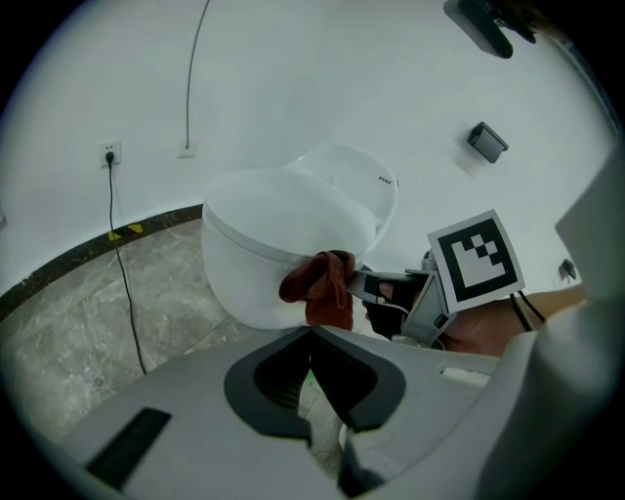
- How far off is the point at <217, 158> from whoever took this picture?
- Approximately 62.7 cm
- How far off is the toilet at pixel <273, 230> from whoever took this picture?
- Approximately 19.6 cm
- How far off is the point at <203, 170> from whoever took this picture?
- Approximately 60.8 cm
